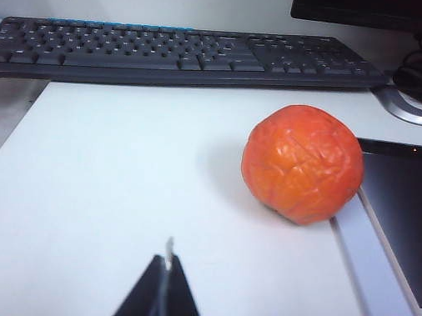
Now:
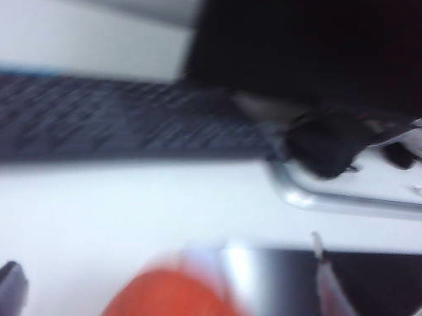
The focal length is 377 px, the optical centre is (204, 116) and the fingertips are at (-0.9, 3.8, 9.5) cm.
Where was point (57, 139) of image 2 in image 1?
[204, 62]
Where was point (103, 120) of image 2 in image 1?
[235, 53]
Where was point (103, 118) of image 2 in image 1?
[235, 52]
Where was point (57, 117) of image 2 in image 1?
[201, 50]
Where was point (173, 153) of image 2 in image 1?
[293, 76]
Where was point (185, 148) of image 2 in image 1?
[304, 73]
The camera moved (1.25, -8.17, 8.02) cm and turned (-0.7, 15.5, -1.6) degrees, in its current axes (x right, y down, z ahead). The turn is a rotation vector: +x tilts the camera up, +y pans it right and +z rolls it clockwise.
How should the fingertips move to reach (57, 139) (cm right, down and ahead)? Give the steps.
Same point in image 1: (204, 62)
Lens distortion: small
Corrected for the turn = (204, 62) rotated by (0.7, -15.5, 1.6) degrees = (101, 54)
Parallax in y = 54 - 139 = -85 px
Pixels from centre = 54 - 116 = -62 px
Depth = (focal length * move down - pixels from centre * move ahead) / parallax = (377 * (-8.17) - (-62) * 8.02) / (-85) = (-3080.09 - (-497.24)) / (-85) = -2582.85 / (-85) = 30.4 cm
Right of the camera = (x - centre x) * depth / focal length = (57 - 204) * 30.4 / 377 = -11.9 cm
Down from the camera = (y - centre y) * depth / focal length = (139 - 116) * 30.4 / 377 = 1.9 cm
Offset = (right, down, depth) - fingertips = (-11.9, 1.9, 30.4) - (-0.9, 3.8, 9.5) = (-11.0, -1.9, 20.9) cm
Between the fingers? no
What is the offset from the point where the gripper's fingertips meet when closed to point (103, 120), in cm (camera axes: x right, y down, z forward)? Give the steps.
Same point in image 1: (235, 53)
Lens distortion: small
Corrected for the turn = (235, 53) rotated by (0.7, -15.5, 1.6) degrees = (134, 47)
Parallax in y = 47 - 120 = -73 px
Pixels from centre = 47 - 116 = -69 px
Depth = (focal length * move down - pixels from centre * move ahead) / parallax = (377 * (-8.17) - (-69) * 8.02) / (-73) = (-3080.09 - (-553.38)) / (-73) = -2526.71 / (-73) = 34.6 cm
Right of the camera = (x - centre x) * depth / focal length = (103 - 204) * 34.6 / 377 = -9.3 cm
Down from the camera = (y - centre y) * depth / focal length = (120 - 116) * 34.6 / 377 = 0.4 cm
Offset = (right, down, depth) - fingertips = (-9.3, 0.4, 34.6) - (-0.9, 3.8, 9.5) = (-8.4, -3.4, 25.1) cm
Between the fingers? no
